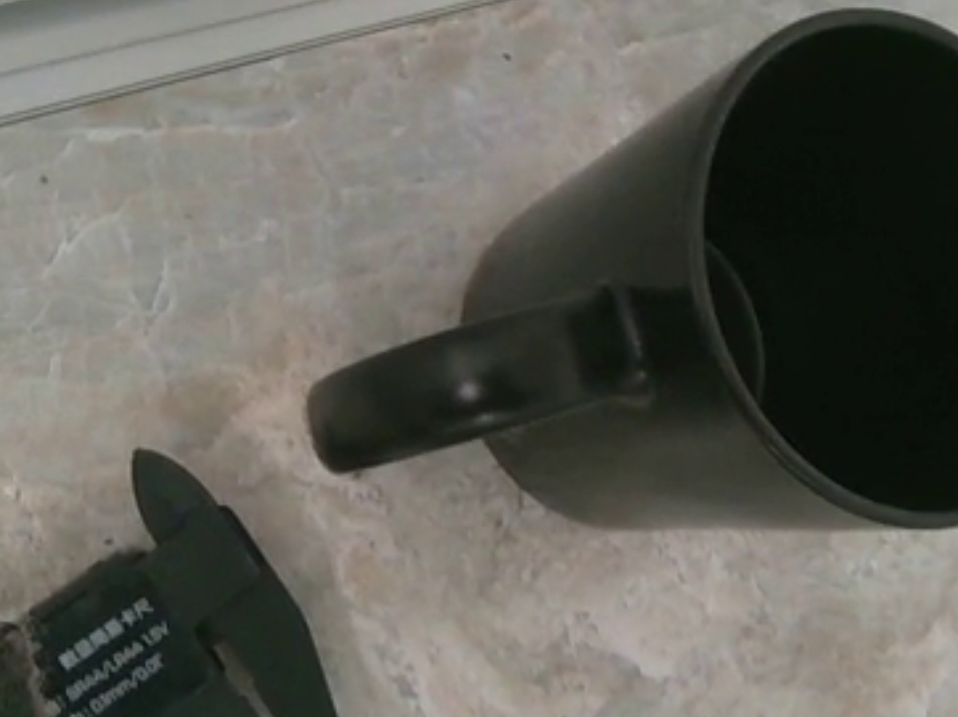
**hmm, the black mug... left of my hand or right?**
right

